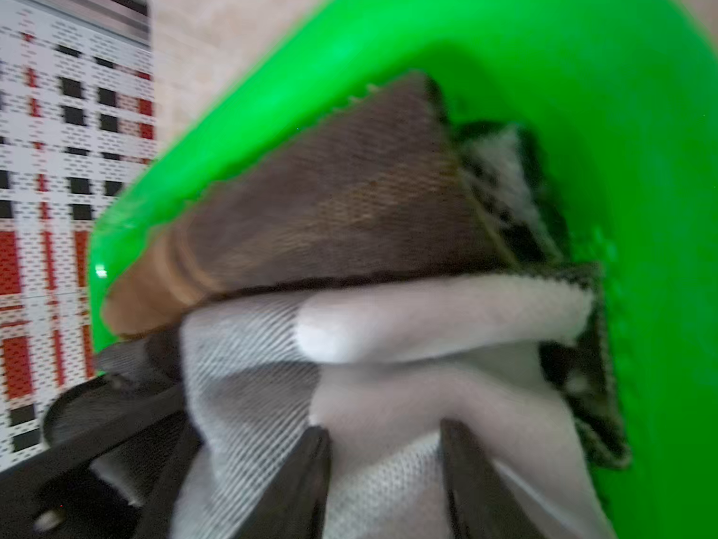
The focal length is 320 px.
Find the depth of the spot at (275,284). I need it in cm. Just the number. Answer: 11.6
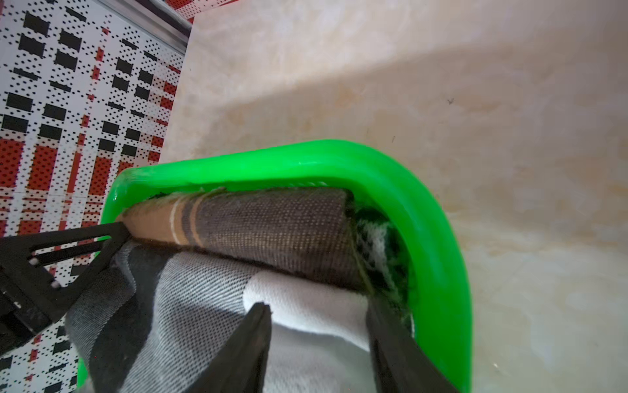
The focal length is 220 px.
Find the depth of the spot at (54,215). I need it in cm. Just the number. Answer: 39.5
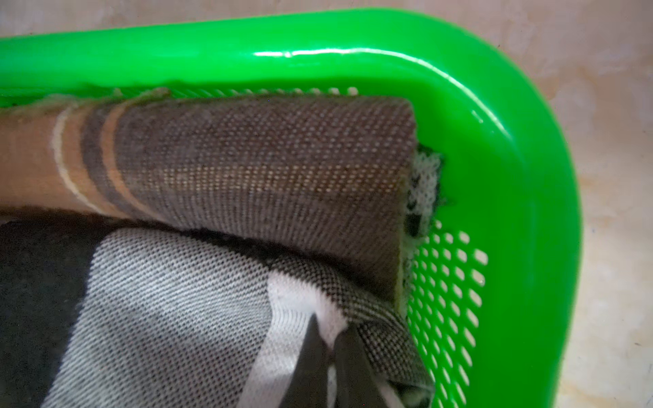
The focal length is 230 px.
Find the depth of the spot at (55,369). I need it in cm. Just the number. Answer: 9.5
